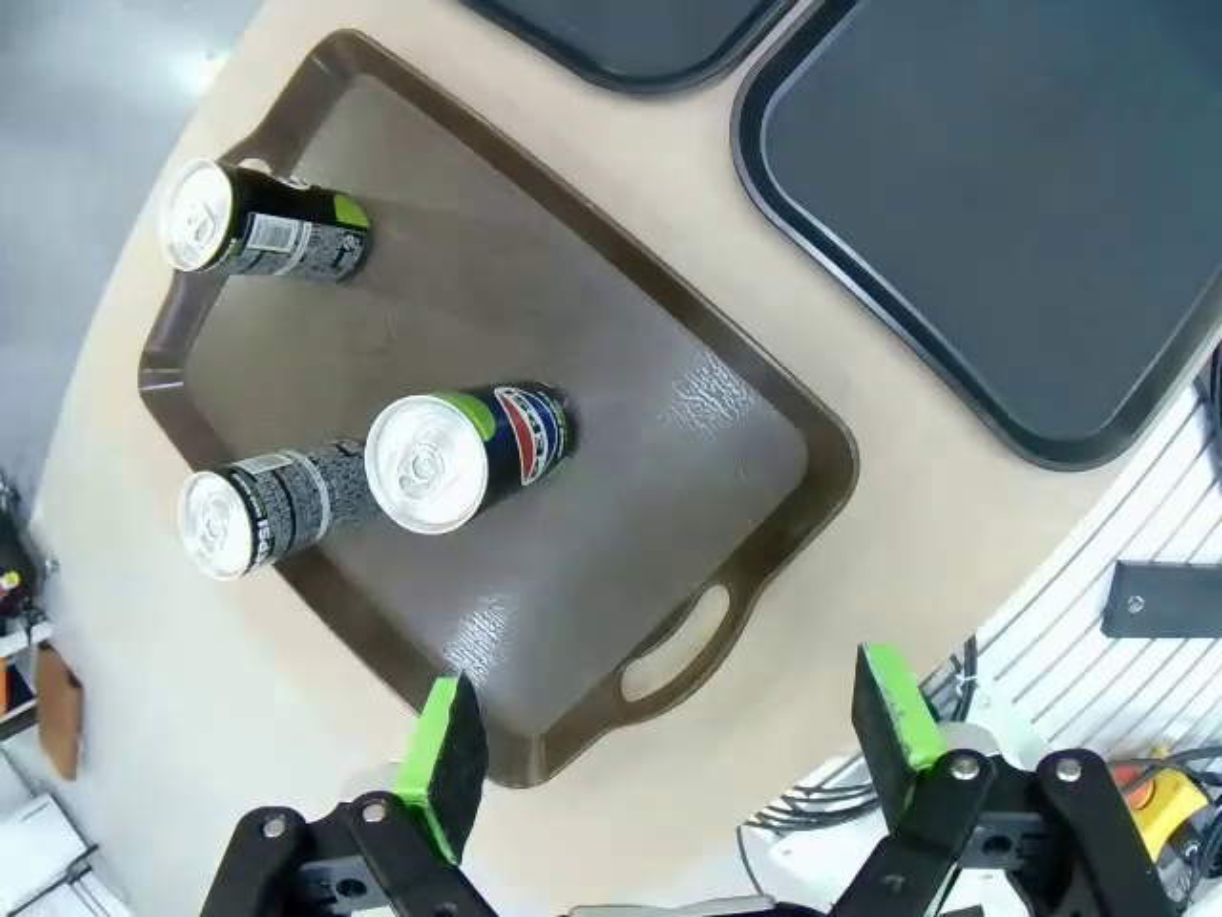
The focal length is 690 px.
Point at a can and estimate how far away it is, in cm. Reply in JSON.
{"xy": [447, 453], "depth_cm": 24.5}
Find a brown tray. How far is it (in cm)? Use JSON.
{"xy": [711, 467], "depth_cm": 34.6}
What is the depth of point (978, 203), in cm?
28.9
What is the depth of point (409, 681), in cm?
39.8
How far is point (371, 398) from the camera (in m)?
0.377
